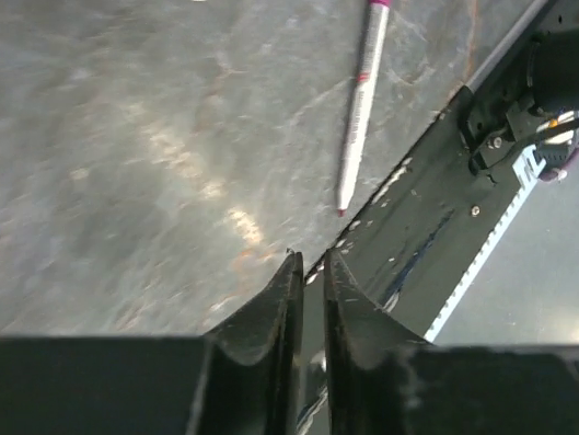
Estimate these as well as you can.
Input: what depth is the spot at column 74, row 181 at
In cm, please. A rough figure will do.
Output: Close to 19 cm.
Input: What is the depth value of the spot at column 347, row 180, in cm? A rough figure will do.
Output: Around 26 cm.
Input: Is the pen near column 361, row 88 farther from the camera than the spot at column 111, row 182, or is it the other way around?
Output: The pen near column 361, row 88, it's more distant.
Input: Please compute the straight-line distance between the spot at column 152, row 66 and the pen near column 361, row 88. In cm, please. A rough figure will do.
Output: I'd say 12 cm.
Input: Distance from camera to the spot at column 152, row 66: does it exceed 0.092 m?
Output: Yes.
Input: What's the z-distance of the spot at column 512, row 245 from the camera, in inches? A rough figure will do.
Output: About 14 in from the camera.
